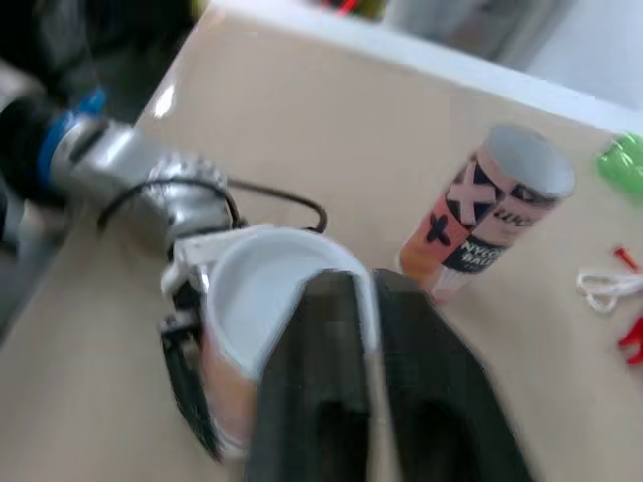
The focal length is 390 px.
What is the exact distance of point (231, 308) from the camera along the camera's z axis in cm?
15.2

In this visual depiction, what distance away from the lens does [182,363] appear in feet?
0.799

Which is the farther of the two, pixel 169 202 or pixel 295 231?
pixel 169 202

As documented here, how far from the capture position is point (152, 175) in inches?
11.24

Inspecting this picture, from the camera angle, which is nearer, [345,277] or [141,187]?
[345,277]

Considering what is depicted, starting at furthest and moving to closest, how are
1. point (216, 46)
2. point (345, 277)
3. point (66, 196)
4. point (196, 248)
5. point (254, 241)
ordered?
point (216, 46) > point (66, 196) > point (196, 248) > point (254, 241) > point (345, 277)

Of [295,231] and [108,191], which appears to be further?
[108,191]

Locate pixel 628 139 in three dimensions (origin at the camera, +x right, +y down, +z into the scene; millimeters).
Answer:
(460, -152, 584)

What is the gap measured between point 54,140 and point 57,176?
26 millimetres

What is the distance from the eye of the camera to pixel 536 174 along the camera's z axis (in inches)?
10.26

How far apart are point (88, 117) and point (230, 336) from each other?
0.247 meters

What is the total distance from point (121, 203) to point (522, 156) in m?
0.292

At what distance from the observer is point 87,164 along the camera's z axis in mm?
283

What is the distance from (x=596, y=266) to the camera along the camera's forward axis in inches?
17.77

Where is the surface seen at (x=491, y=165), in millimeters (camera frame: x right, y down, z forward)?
(115, -51, 266)

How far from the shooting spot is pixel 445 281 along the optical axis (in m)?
0.342

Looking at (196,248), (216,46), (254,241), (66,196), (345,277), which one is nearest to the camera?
(345,277)

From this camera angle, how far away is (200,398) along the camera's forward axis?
0.771 feet

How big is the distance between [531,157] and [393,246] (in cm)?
15.3

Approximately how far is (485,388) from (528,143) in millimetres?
275

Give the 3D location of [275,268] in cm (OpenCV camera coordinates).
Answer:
(-1.9, 1.1, 15.8)

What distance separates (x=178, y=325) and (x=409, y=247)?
20.8cm

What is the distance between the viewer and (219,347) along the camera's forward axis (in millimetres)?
146
